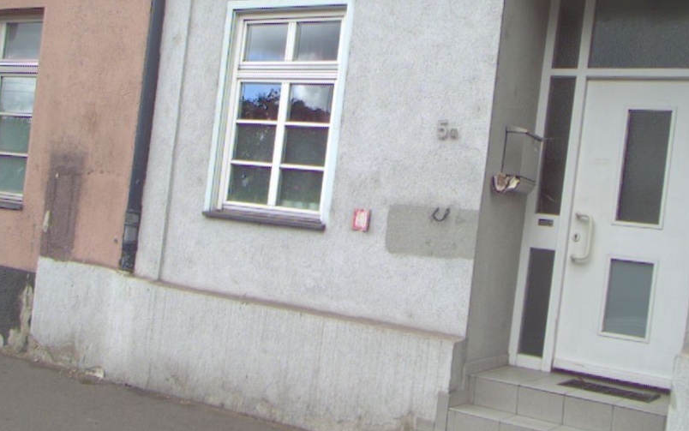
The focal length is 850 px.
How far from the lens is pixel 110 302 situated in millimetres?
7161

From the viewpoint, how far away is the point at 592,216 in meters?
6.13

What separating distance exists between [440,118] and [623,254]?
1.62 meters

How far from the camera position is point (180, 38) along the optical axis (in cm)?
715

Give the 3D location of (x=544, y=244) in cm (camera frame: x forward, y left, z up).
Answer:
(634, -149, -21)

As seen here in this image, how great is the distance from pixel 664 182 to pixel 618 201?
1.34 m

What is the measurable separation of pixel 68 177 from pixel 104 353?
5.22 ft

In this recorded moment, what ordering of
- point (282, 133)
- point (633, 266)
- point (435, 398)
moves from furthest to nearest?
point (282, 133), point (633, 266), point (435, 398)

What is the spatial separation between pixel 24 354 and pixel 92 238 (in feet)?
4.20

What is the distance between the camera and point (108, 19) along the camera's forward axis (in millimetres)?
7468

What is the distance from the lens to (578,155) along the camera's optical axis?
246 inches

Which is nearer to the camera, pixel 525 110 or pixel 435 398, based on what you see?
pixel 435 398

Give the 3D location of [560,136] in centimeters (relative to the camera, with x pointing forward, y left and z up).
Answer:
(742, -188, 65)

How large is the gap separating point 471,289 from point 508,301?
0.69m

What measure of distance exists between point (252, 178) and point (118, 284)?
4.70 feet

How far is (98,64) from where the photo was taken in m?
7.48

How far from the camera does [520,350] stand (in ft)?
20.7

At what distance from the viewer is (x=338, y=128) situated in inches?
249

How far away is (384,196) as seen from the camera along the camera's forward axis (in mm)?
6045

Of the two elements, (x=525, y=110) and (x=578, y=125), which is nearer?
(x=525, y=110)

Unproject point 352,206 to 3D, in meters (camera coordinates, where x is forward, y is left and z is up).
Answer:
(6.20, -0.06, 0.06)

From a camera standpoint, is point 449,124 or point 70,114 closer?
point 449,124

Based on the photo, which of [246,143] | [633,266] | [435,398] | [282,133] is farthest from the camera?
[246,143]
